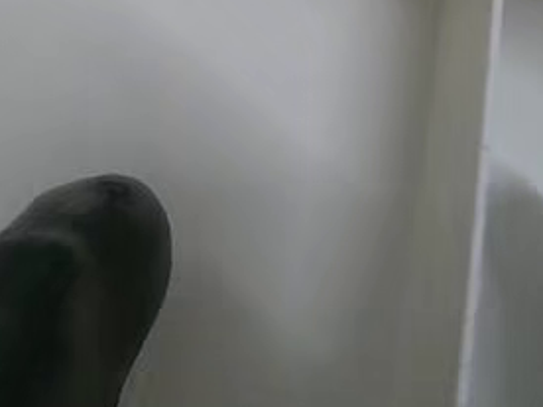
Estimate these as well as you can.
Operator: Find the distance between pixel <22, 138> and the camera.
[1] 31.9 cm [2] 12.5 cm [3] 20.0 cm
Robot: [2] 12.5 cm
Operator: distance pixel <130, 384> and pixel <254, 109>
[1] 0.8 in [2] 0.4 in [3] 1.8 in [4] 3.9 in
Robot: [3] 1.8 in
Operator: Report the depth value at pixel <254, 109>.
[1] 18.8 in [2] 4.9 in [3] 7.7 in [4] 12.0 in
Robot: [2] 4.9 in
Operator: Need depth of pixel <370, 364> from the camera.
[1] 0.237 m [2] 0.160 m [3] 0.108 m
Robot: [3] 0.108 m
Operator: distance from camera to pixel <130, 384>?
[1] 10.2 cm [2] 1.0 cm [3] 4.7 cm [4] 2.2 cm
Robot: [1] 10.2 cm
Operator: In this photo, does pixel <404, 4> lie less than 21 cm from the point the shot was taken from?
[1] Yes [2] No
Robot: [1] Yes
